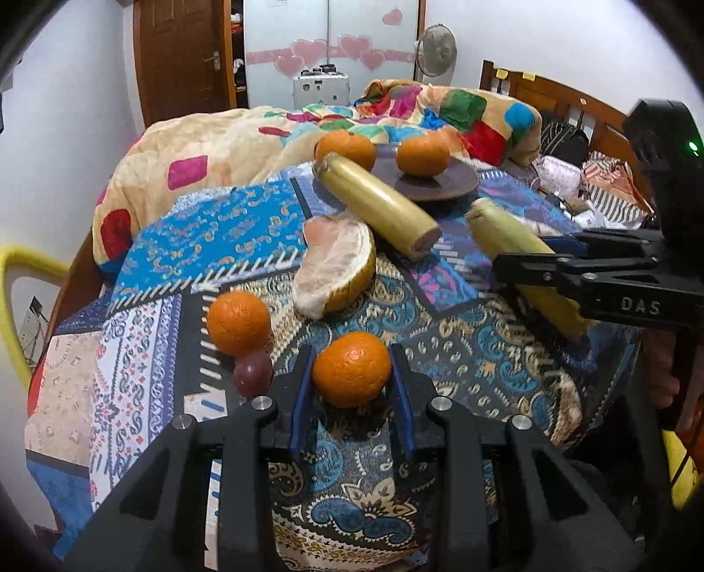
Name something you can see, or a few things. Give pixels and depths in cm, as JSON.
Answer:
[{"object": "pomelo wedge", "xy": [336, 268], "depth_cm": 16.6}, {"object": "colourful quilt", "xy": [246, 141], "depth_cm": 49.2}, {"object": "small dark red fruit", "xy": [252, 373], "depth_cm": 11.9}]

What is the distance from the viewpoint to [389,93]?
896mm

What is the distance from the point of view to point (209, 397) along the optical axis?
0.12 m

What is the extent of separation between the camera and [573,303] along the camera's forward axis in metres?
0.12

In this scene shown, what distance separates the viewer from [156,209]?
0.43 m

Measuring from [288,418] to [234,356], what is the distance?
7.5 cm

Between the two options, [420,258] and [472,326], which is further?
[420,258]

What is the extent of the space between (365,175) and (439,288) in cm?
10.5

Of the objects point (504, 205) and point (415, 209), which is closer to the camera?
point (415, 209)

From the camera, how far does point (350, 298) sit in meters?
0.16

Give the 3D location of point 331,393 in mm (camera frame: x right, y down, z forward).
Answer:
(-8, 41, 96)

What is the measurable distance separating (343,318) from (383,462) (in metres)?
0.09

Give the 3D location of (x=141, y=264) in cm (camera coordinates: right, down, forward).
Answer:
(-20.8, -1.9, 20.6)

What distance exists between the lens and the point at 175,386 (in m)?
0.12

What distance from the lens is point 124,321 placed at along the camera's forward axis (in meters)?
0.15

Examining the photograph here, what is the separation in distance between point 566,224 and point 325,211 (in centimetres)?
29.4

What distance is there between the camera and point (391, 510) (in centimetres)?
8.0

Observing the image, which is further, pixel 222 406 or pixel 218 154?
pixel 218 154
